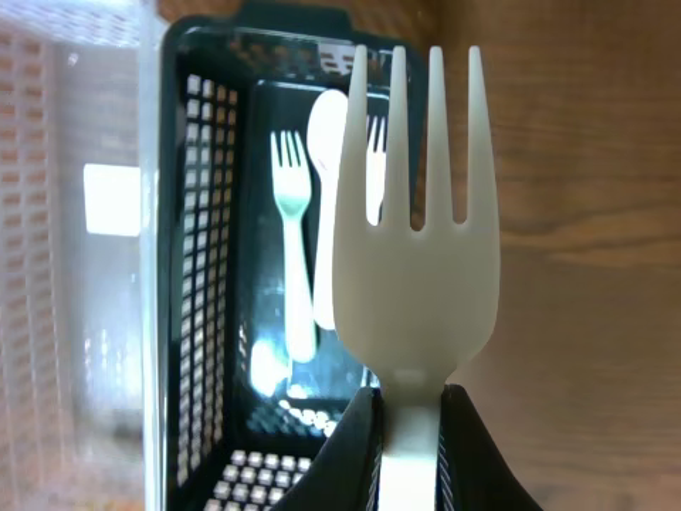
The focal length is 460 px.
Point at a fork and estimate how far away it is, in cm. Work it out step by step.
Position in the image: (290, 168)
Endpoints: (288, 132), (305, 360)
Apparent size = √((305 − 288)² + (360 − 132)²) = 229 px
Real size ≈ 16.1 cm
Distance = focal length × real size ÷ apparent size = 460 × 16.1 ÷ 229 = 32.3 cm
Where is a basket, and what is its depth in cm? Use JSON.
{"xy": [256, 63], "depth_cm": 26.4}
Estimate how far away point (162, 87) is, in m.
0.217
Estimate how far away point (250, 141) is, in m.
0.306
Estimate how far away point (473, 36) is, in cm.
29.8
